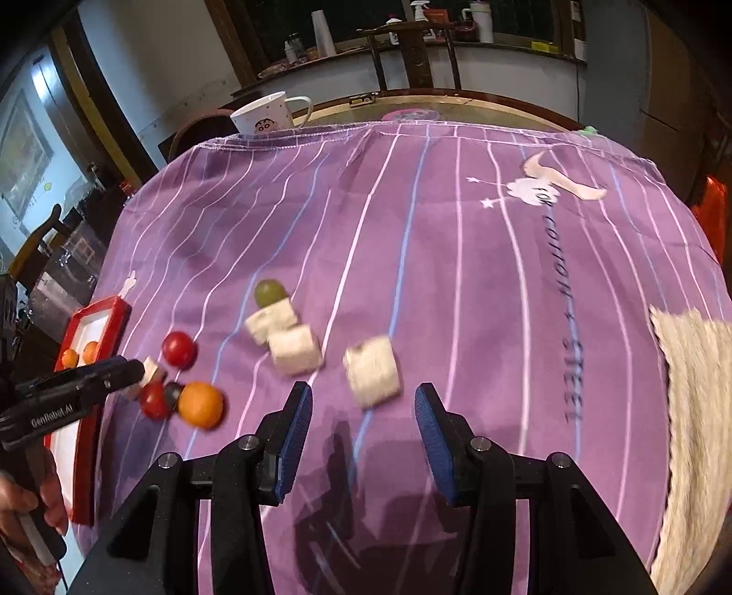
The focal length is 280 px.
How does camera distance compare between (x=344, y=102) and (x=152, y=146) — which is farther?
(x=152, y=146)

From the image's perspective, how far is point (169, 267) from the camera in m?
0.296

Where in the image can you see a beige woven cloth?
[691, 412]

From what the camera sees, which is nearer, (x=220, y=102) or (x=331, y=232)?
(x=331, y=232)

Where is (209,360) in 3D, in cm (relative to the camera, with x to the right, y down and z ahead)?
(-12.6, 3.7, 20.6)

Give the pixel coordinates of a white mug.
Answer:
(265, 118)

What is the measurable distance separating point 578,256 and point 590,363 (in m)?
0.093

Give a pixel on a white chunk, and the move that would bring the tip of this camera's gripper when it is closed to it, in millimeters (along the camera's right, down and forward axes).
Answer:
(373, 375), offset (5, -5, 16)

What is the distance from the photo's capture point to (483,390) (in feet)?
0.486

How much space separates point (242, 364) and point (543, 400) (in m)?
0.205

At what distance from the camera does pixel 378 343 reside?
0.151 meters

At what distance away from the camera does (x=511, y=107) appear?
0.454m

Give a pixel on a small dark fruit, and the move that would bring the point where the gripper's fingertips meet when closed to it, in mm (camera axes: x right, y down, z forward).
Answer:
(172, 393), offset (-147, 23, 47)

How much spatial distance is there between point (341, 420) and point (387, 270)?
11.4cm

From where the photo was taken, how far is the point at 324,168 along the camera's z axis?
31.1 cm

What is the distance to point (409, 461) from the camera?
0.139 metres

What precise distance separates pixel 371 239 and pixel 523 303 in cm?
13.2

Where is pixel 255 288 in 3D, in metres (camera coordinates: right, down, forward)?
(-0.082, -0.021, 0.209)

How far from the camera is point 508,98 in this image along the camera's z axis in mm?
503

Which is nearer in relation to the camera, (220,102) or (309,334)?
(309,334)

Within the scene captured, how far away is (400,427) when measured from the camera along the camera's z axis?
0.151 m
